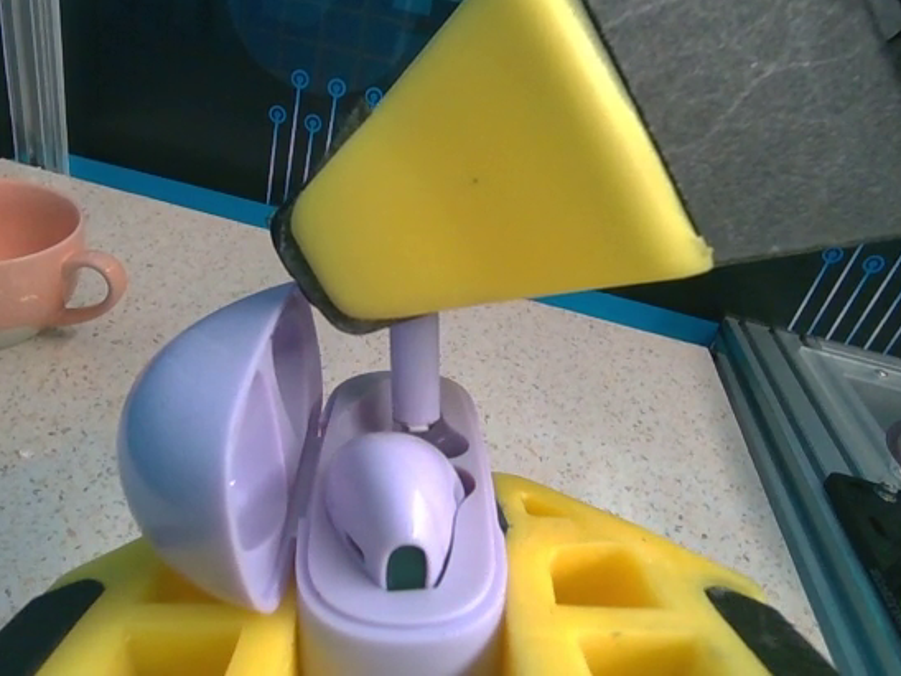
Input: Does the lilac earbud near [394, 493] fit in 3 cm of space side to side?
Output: yes
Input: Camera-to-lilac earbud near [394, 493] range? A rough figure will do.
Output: 6 cm
